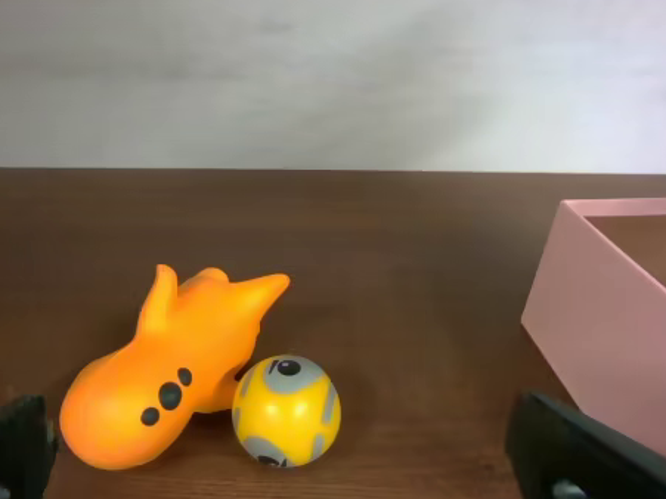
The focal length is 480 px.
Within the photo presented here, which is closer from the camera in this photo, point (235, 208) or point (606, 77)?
point (235, 208)

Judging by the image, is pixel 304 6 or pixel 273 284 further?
pixel 304 6

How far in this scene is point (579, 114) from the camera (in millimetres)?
599

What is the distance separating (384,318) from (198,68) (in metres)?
0.371

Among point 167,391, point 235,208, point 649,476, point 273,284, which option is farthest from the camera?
point 235,208

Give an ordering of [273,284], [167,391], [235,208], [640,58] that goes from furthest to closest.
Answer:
[640,58]
[235,208]
[273,284]
[167,391]

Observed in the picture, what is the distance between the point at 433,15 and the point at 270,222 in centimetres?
28.8

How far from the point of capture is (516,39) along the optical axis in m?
0.549

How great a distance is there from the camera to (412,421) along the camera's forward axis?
0.967ft

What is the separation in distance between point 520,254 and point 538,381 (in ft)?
0.531

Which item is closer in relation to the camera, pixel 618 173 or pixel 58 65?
pixel 58 65

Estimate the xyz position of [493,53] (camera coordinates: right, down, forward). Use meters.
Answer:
(0.180, -0.220, 0.557)

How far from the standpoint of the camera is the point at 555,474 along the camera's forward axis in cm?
8.5

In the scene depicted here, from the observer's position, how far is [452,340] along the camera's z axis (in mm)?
358

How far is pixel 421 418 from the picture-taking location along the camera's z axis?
29.6 cm

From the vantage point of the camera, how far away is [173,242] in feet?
1.481

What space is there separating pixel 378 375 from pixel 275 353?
72mm

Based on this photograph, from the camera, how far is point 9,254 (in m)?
0.419

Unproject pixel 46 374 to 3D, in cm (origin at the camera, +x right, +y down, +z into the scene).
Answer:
(-19.2, 8.4, 30.3)

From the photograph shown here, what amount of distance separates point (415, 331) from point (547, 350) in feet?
0.293

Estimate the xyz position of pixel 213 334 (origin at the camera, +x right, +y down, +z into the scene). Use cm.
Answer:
(-7.2, 5.1, 28.1)

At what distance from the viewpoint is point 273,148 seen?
23.67 inches

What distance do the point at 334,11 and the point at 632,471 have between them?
0.541 metres
